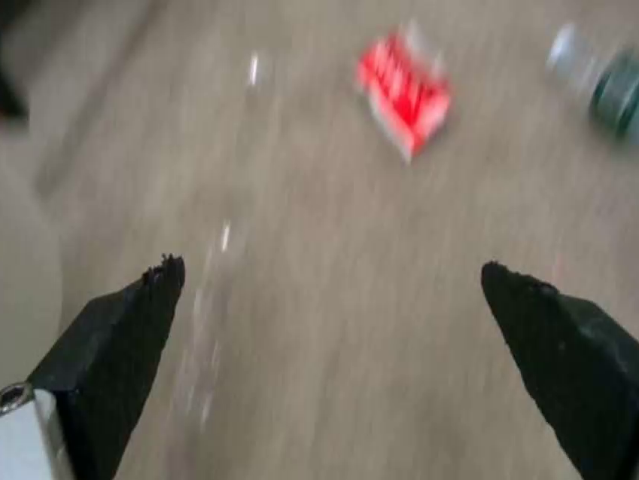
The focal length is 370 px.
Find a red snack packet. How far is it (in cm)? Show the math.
Pixel: (403, 94)
Edge pixels: (369, 48), (435, 132)
Apparent span = sqrt((435 - 369)^2 + (132 - 48)^2) = 107 px
Actual span ≈ 15.4 cm
Distance = focal length * actual span / apparent span = 370 * 15.4 / 107 = 53.3 cm
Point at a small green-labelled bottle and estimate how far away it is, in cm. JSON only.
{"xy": [616, 98], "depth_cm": 42.7}
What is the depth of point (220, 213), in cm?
49.1
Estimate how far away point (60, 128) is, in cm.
63.6
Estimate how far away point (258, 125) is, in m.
0.57
